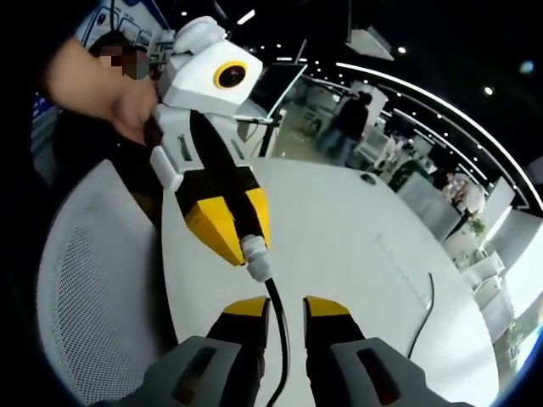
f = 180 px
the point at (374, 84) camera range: 375.6 cm
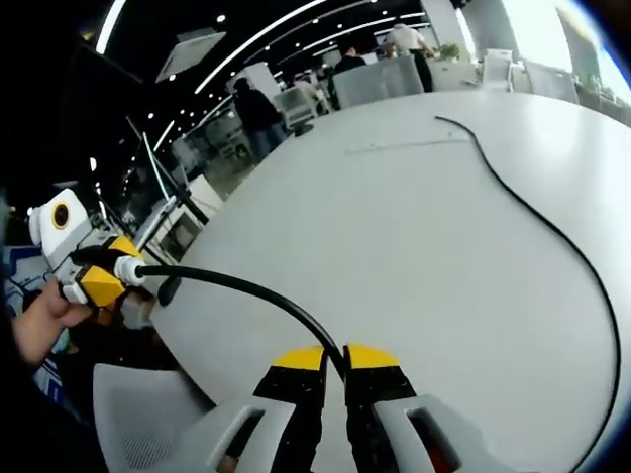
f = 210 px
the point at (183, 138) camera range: 408.9 cm
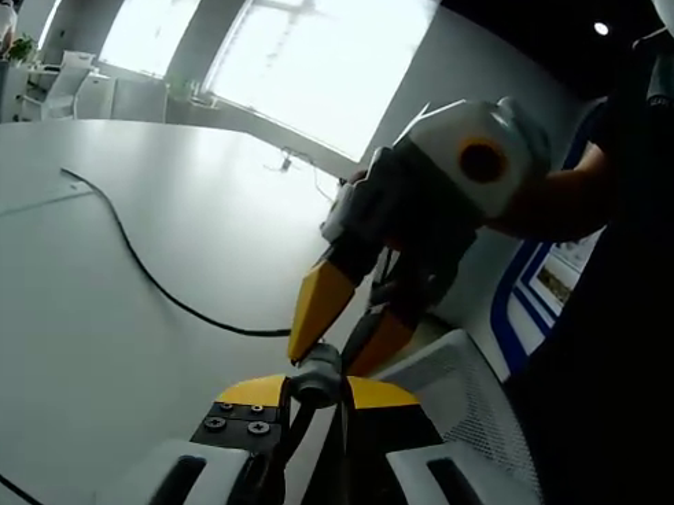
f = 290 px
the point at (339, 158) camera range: 237.3 cm
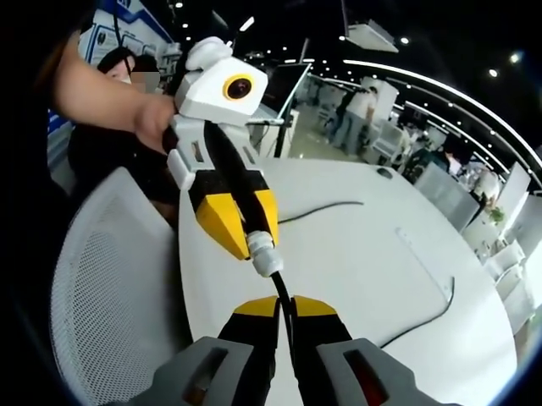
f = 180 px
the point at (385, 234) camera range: 45.4 cm
